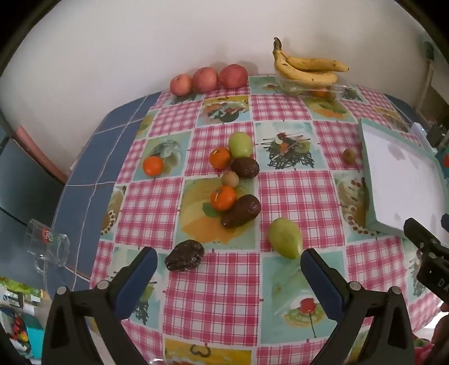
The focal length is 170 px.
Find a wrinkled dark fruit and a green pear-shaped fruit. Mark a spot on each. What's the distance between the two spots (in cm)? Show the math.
Wrinkled dark fruit: at (184, 255), depth ≈ 19.4 cm
Green pear-shaped fruit: at (285, 241), depth ≈ 18.1 cm
Gap across the image ≈ 11.8 cm
Depth gap = 19.4 - 18.1 = 1.3 cm
Straight-line distance = √(gap across the image² + depth gap²) = √(11.8² + 1.3²) = 11.9 cm
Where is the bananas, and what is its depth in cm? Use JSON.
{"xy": [305, 67], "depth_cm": 29.8}
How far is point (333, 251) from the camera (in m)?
0.19
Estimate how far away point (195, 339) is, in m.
0.16
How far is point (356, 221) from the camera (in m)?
0.20
